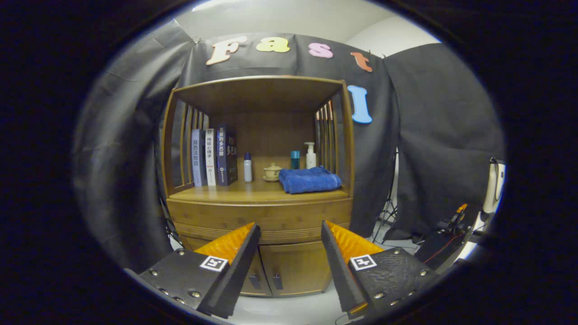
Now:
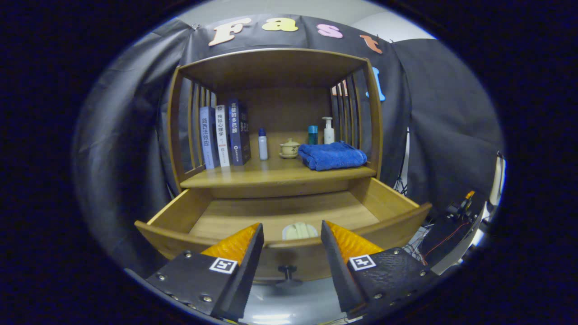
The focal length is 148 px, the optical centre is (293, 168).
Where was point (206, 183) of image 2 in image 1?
[194, 199]
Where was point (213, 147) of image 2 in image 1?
[202, 167]
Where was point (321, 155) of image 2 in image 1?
[294, 180]
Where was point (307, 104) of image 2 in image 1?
[292, 129]
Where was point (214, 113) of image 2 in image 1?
[204, 135]
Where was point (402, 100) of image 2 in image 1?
[390, 120]
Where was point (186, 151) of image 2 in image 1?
[179, 168]
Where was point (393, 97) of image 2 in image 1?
[380, 118]
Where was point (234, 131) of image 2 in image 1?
[220, 154]
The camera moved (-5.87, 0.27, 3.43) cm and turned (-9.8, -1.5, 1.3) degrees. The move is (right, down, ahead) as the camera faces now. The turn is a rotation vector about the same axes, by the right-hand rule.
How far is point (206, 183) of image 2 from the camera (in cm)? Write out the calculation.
Same point in image 1: (194, 199)
Lens distortion: too large to triangulate
Estimated depth ≈ 33.0 cm
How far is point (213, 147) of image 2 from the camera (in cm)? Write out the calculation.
Same point in image 1: (202, 167)
Lens distortion: too large to triangulate
Estimated depth ≈ 48.1 cm
